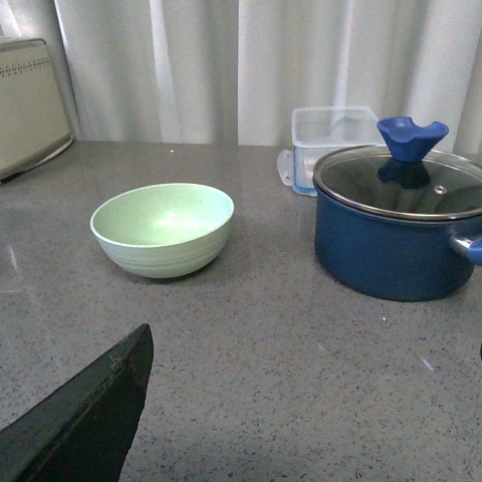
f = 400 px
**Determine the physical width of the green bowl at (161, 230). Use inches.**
4.7

